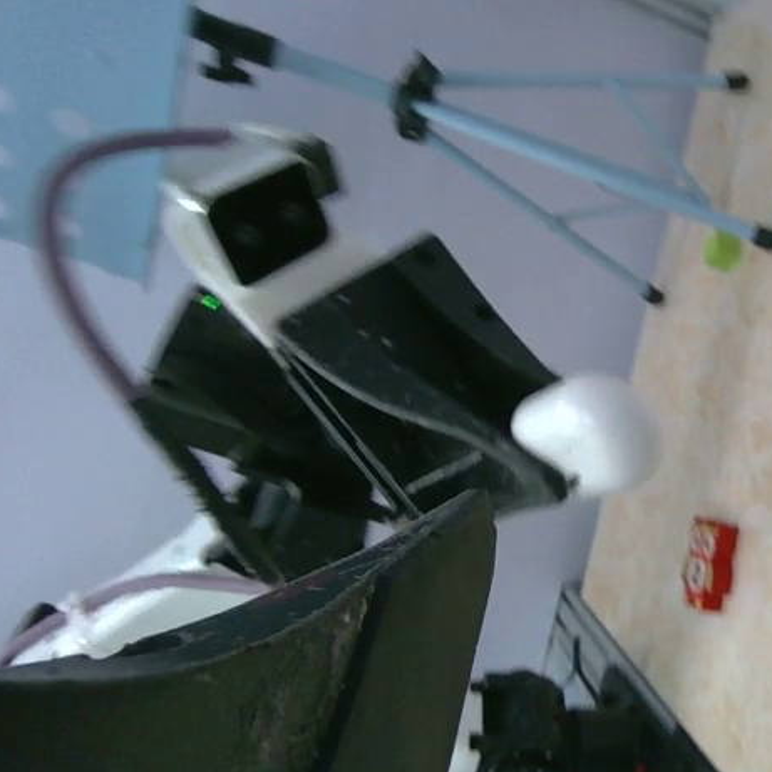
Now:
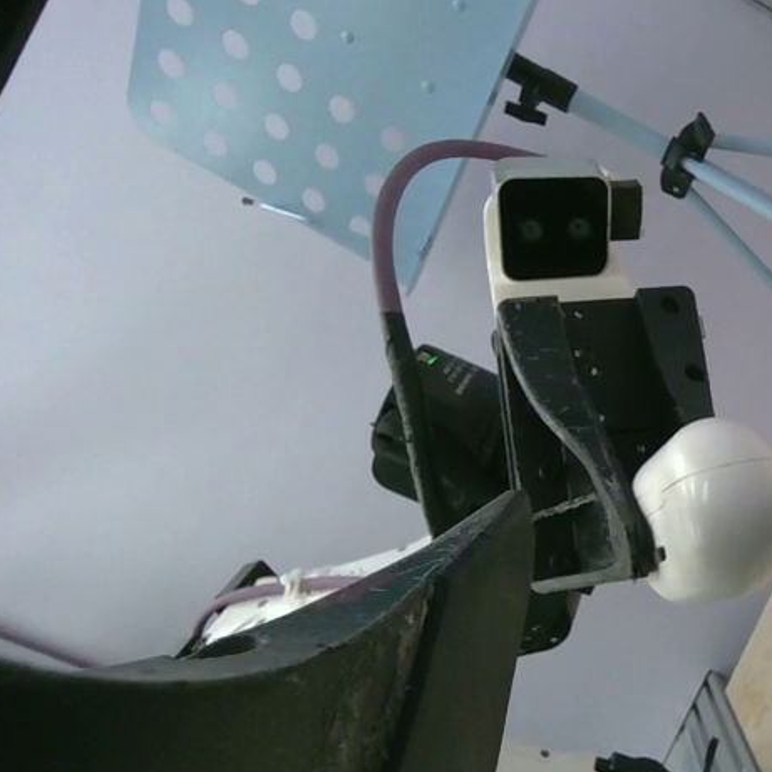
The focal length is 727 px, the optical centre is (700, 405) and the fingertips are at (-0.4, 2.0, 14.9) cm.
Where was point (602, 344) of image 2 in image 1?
[375, 312]
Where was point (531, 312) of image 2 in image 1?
[310, 320]
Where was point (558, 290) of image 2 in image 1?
[310, 282]
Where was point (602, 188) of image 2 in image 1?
[303, 170]
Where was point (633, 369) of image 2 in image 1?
[415, 323]
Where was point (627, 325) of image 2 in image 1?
[387, 285]
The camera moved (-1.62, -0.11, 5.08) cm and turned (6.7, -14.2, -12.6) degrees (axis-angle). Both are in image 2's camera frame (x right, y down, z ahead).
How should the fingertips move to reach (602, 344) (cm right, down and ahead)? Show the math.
In image 1: (375, 312)
Lens distortion: too large to triangulate
Estimated depth ≈ 26.2 cm
Right of the camera = (x - centre x) × depth / focal length = (602 - 700) × 26.2 / 727 = -3.5 cm
Down from the camera = (y - centre y) × depth / focal length = (344 - 405) × 26.2 / 727 = -2.2 cm
From the fingertips = (right, down, depth) - fingertips = (-3.5, -2.2, 26.2) - (-0.4, 2.0, 14.9) = (-3.1, -4.2, 11.3) cm
Would the fingertips close on that exact spot? no
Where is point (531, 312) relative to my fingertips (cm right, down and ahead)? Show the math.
In image 1: (310, 320)
Lens distortion: too large to triangulate
Estimated depth ≈ 24.7 cm
Right of the camera = (x - centre x) × depth / focal length = (531 - 700) × 24.7 / 727 = -5.7 cm
Down from the camera = (y - centre y) × depth / focal length = (312 - 405) × 24.7 / 727 = -3.2 cm
From the fingertips = (right, down, depth) - fingertips = (-5.7, -3.2, 24.7) - (-0.4, 2.0, 14.9) = (-5.3, -5.2, 9.8) cm
Would the fingertips close on that exact spot? no
